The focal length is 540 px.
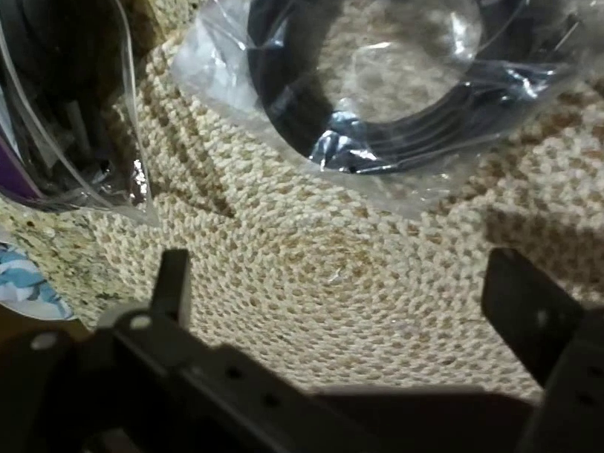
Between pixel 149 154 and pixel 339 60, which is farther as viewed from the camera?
pixel 149 154

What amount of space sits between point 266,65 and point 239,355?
0.223 metres

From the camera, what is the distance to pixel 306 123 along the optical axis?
1.010ft

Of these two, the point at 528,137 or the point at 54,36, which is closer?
the point at 54,36

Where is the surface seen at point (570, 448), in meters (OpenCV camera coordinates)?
(0.036, 0.030, 0.079)

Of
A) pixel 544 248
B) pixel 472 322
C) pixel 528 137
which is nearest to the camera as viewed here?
pixel 528 137

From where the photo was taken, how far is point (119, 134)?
34.3 cm

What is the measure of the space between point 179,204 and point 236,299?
0.105m

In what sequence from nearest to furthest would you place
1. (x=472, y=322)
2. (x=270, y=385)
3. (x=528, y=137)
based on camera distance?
(x=270, y=385)
(x=528, y=137)
(x=472, y=322)

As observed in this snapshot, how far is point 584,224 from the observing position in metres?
0.326

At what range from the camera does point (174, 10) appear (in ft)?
0.933

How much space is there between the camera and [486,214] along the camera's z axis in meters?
0.334

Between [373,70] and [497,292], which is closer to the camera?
[497,292]

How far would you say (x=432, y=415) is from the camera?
0.313 feet

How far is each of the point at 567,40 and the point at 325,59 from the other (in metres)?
0.111

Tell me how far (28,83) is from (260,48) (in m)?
0.123

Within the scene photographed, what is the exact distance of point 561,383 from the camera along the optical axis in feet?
0.317

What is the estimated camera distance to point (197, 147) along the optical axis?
340 millimetres

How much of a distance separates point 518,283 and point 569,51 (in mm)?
164

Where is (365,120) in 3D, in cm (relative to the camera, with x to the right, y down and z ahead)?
(3.4, -5.9, 30.6)

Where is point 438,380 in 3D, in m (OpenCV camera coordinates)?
(0.109, 0.125, 0.460)

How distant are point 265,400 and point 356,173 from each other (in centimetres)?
24.2

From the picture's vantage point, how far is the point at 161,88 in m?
0.316
